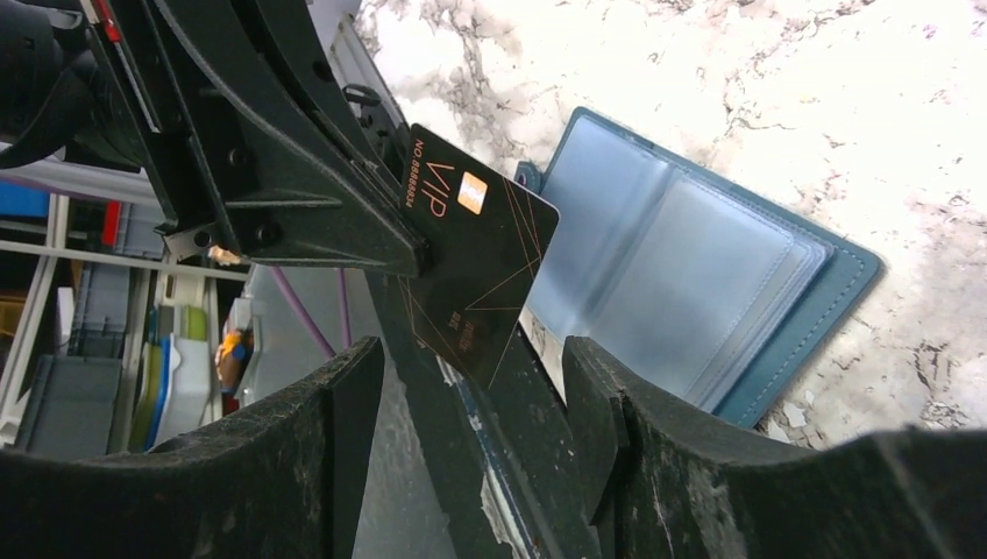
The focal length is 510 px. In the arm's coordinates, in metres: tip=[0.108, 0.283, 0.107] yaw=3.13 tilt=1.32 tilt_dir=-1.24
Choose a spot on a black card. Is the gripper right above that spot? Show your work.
Black card: pixel (484, 221)
Going straight down, the gripper lands at: (650, 363)
Gap right in the image ≈ 0.011 m (as if seen from straight overhead; perspective puts the point's pixel left of the landing spot)
Gap up in the image ≈ 0.034 m
Image right, in the arm's axes = (cos(yaw), sin(yaw)) = (cos(3.13), sin(3.13)) = (-1.000, 0.012)
Image up, in the arm's axes = (-sin(yaw), cos(yaw)) = (-0.012, -1.000)
Move = gap right × image right + gap up × image up = 0.011 × (-1.000, 0.012) + 0.034 × (-0.012, -1.000) = (-0.011, -0.034) m
Target = tip + move = (0.108, 0.283) + (-0.011, -0.034) = (0.097, 0.249) m
Distance to move = √((-0.011)² + (-0.034)²) = 0.036 m
Lined up (within 0.02 m)? 0.036 ≥ 0.02, so no
